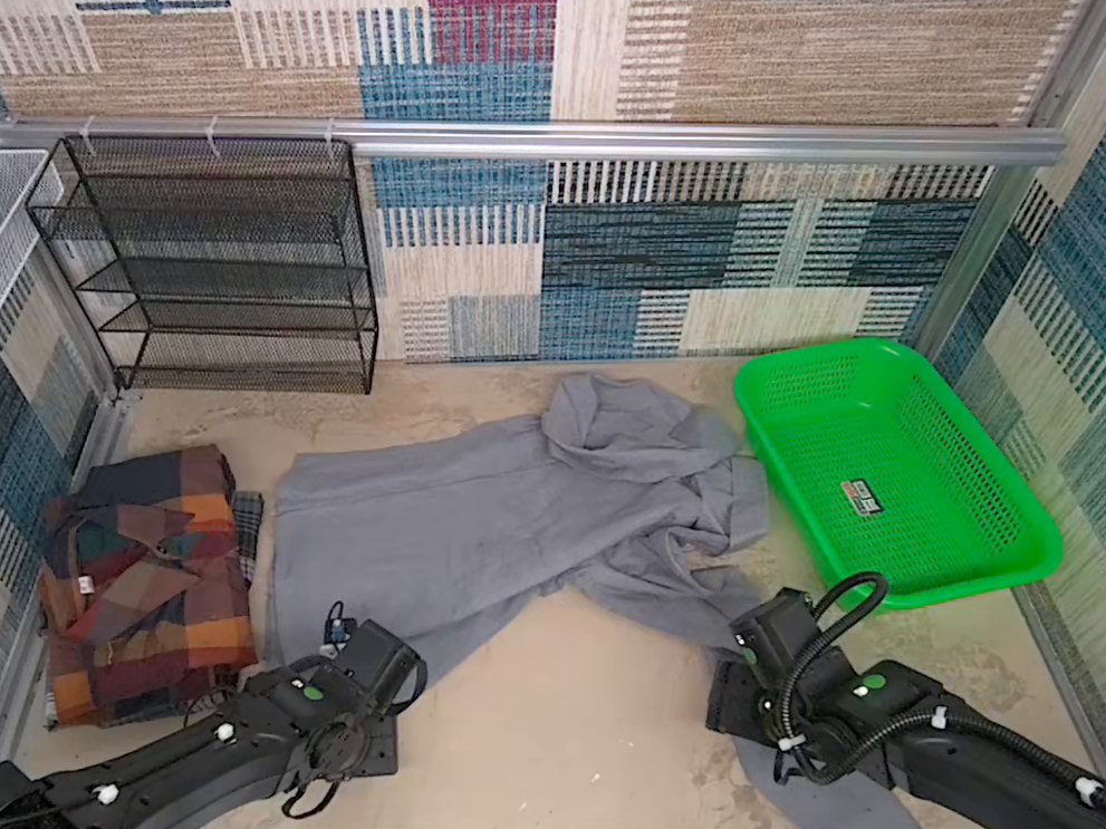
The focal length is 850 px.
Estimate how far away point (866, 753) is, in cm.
60.0
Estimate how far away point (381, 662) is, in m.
0.700
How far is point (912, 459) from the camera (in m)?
1.109
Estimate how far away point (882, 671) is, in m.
0.638
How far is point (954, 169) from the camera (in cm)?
104.7
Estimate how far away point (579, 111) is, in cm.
97.6
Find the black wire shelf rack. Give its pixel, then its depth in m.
(193, 266), 1.132 m
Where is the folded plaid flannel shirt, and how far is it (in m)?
(147, 560), 0.917 m
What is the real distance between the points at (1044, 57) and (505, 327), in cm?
70.2
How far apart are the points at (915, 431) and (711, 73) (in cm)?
52.8
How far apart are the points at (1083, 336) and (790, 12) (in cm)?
47.9
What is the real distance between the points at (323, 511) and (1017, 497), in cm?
82.8
